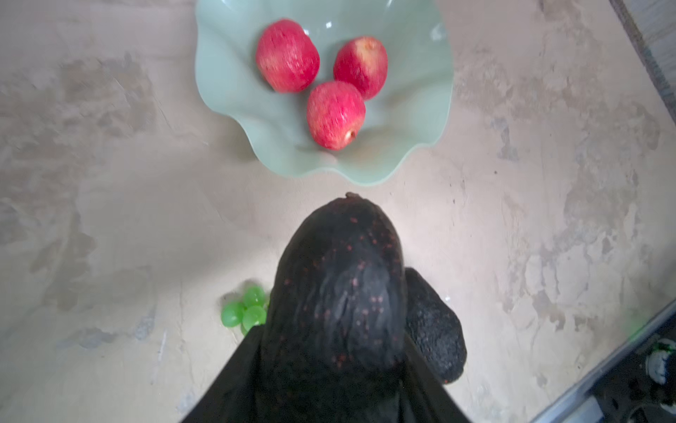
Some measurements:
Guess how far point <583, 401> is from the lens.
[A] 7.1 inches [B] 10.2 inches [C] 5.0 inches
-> [B]
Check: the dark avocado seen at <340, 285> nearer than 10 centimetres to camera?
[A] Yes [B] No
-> [A]
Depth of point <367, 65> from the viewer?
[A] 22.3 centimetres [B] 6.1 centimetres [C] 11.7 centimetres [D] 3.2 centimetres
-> [A]
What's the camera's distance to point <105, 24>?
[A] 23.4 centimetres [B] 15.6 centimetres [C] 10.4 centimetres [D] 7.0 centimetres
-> [A]
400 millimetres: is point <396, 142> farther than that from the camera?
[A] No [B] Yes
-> [A]
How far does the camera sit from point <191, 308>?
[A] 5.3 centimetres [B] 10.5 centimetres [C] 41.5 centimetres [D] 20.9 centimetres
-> [D]
